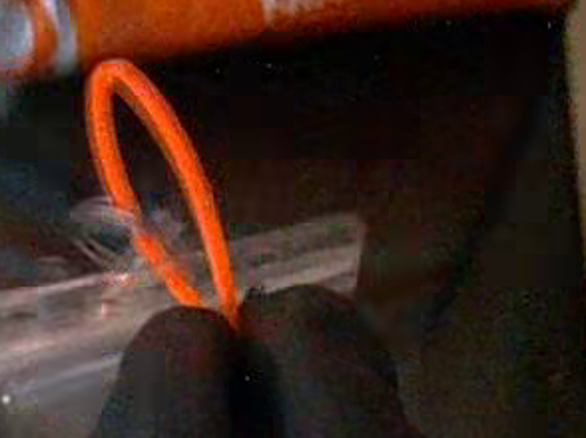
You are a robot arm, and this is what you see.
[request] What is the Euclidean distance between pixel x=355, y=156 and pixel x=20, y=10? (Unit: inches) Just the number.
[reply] 4.3
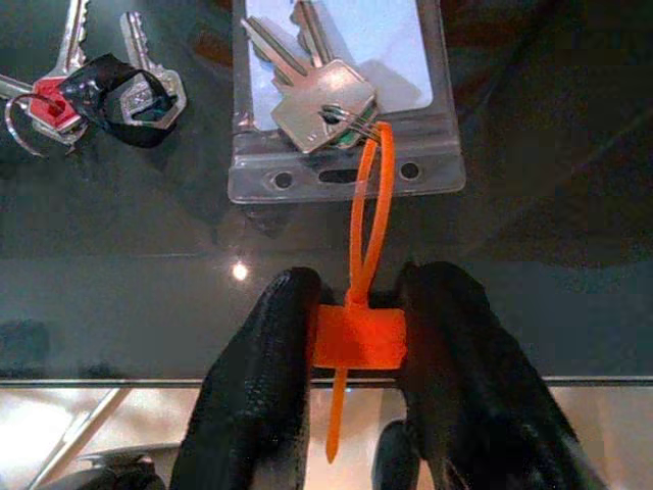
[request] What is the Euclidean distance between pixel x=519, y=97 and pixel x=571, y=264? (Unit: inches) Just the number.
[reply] 1.9
